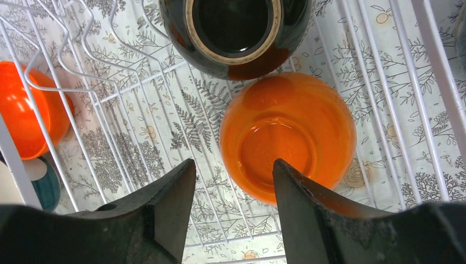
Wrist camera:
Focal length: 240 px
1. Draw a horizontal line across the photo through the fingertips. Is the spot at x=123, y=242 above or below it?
Below.
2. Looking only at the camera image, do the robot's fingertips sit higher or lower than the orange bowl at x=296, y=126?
Lower.
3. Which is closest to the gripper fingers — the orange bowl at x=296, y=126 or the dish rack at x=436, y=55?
The orange bowl.
